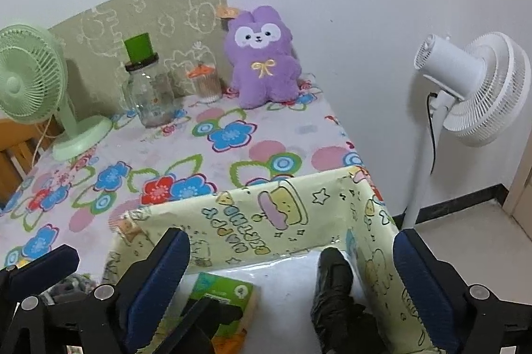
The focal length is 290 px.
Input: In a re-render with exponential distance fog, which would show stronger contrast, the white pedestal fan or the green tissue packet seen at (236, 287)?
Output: the green tissue packet
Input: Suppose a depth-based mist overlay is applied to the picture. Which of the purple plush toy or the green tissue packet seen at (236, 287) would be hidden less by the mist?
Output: the green tissue packet
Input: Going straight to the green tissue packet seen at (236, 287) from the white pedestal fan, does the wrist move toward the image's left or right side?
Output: left
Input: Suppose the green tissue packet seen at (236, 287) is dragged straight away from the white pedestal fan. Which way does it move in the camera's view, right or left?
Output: left
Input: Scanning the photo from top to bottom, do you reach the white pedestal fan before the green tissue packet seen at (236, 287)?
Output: yes
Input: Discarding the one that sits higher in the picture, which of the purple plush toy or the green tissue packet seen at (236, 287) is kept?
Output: the green tissue packet
